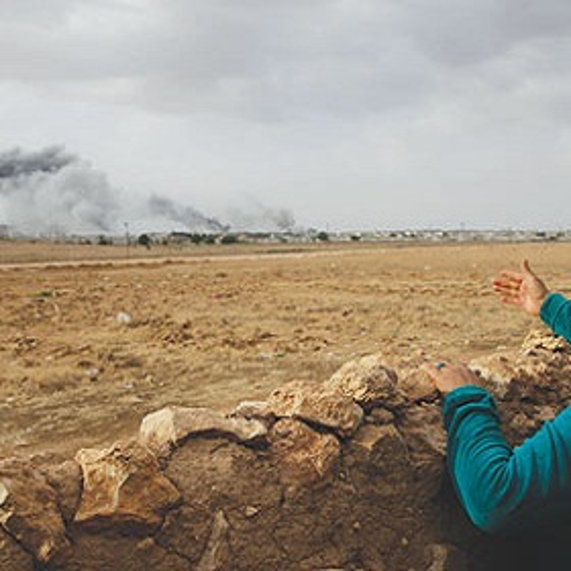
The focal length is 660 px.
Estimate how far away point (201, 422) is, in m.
1.661
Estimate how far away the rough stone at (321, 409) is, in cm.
179.4
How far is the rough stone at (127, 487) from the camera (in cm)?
149.4
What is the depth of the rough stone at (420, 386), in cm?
195.1
